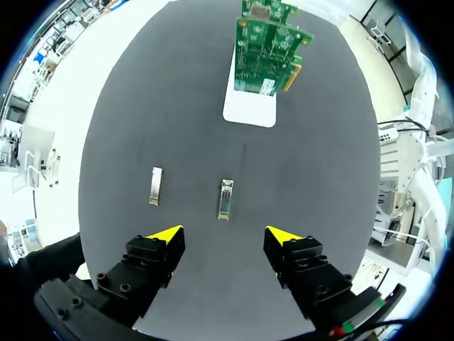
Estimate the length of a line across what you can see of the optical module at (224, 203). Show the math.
Physical size ≈ 5.8 cm
Edges: (222, 219), (228, 179)
Size in the image = √((228 - 222)² + (219 - 179)²) = 40 px
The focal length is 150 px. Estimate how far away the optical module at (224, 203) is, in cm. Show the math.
Distance = focal length · physical size / size in the image = 150 · 5.8 / 40 = 21.8 cm
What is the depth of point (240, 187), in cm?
21.1
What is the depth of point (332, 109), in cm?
21.8
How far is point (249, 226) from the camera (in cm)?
20.8
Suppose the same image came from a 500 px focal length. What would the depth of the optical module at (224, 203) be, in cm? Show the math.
Distance = focal length · physical size / size in the image = 500 · 5.8 / 40 = 72.5 cm
